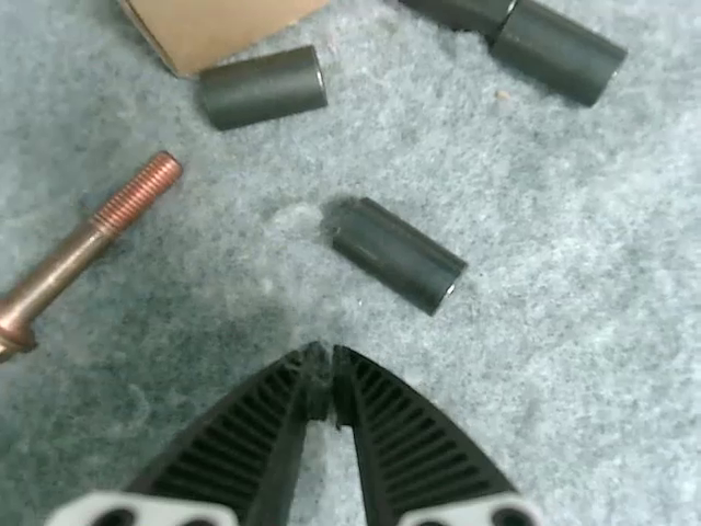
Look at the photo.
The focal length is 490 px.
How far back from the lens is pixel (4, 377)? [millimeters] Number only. 142
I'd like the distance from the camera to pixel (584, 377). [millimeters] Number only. 136
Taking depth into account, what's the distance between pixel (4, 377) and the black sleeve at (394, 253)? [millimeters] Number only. 118
